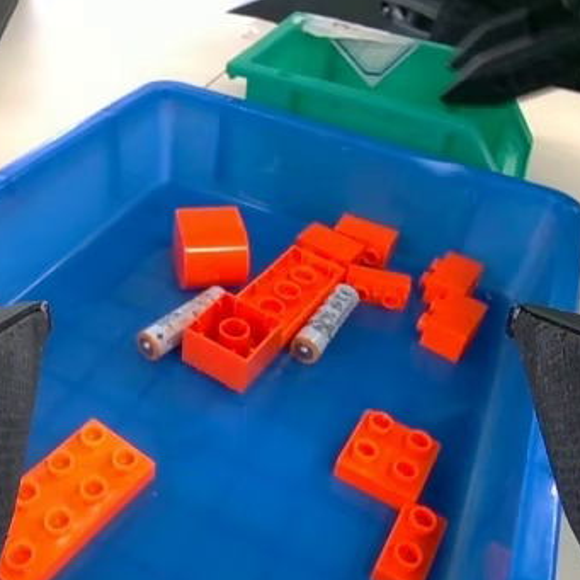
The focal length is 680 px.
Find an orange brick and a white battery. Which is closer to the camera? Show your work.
Orange brick: at (386, 458), depth: about 23.4 cm
White battery: at (164, 332), depth: about 26.8 cm
Compare the depths: 23.4 < 26.8
Answer: orange brick
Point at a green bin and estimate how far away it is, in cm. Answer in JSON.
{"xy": [451, 131], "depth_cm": 32.7}
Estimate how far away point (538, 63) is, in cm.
32.1
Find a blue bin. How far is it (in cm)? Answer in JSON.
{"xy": [244, 519], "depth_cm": 21.9}
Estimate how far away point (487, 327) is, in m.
0.307
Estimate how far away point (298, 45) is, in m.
0.432
